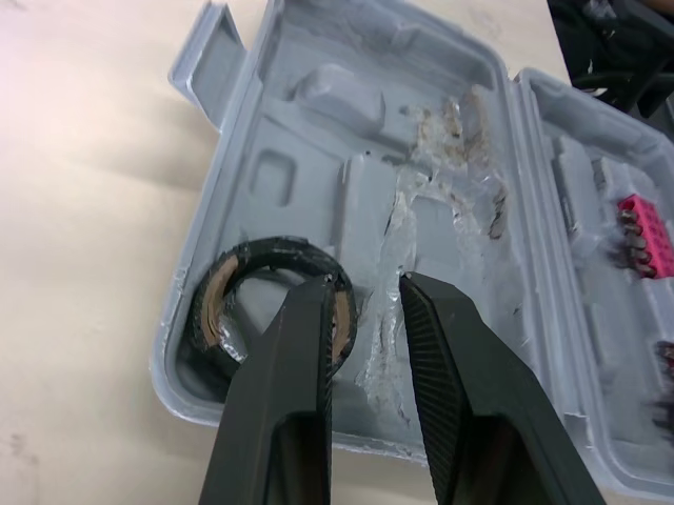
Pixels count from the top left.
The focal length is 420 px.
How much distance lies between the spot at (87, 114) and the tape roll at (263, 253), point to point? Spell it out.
seven centimetres

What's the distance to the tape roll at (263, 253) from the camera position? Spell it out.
twelve centimetres

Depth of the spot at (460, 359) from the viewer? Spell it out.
seven centimetres

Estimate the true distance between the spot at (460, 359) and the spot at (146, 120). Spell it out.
twelve centimetres

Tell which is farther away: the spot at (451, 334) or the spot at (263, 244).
the spot at (263, 244)

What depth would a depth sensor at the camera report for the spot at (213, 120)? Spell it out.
thirteen centimetres

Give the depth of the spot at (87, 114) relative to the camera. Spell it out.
thirteen centimetres

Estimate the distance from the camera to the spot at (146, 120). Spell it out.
thirteen centimetres

